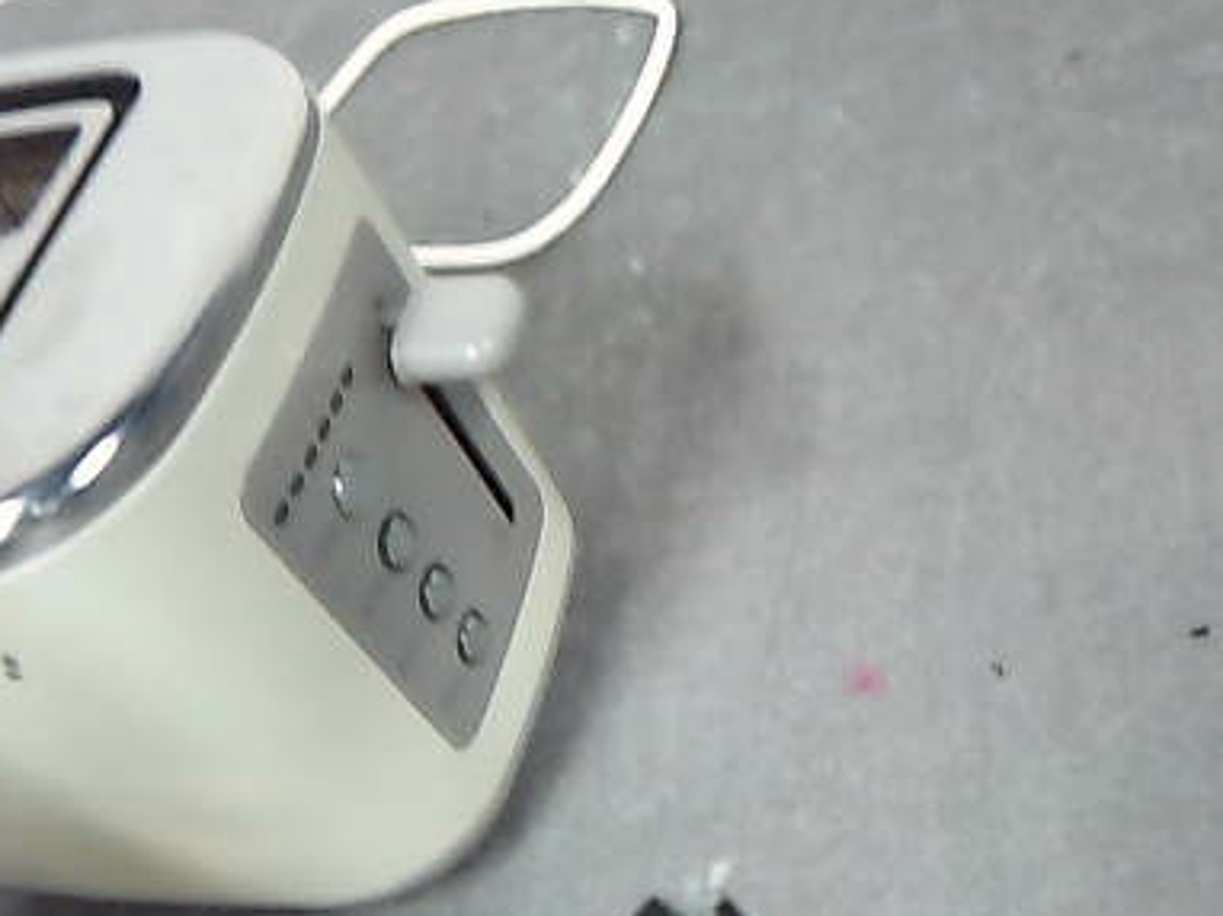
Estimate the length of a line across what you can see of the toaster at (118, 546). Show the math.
True size ≈ 21.4 cm
Edges: (118, 43), (118, 895)
Size in the image = 895 − 43 = 852 px
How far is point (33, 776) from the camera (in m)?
0.330
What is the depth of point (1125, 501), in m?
0.405
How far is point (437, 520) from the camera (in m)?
0.348
